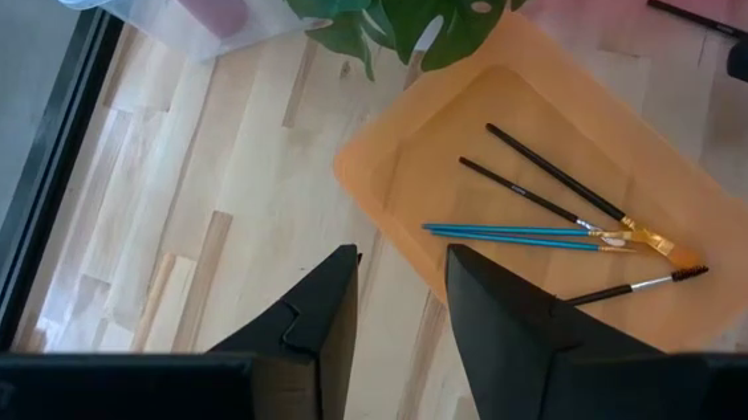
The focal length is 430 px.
A robot computes the horizontal offset from the dark handle at pixel x=551, y=168 to the thin brush at pixel x=688, y=273 in image pixels, with x increasing rightward. Is that offset positive or negative? Answer in JSON.
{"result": "positive"}
When listing objects in order starting from the image's right edge, does the thin brush at pixel x=688, y=273 come before or after the gripper? Answer in JSON.
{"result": "before"}
If one arm comes in from the left edge of the photo and another from the right, which arm is nearer to the paintbrush at pixel x=536, y=199, left or right? Answer in JSON.
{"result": "right"}
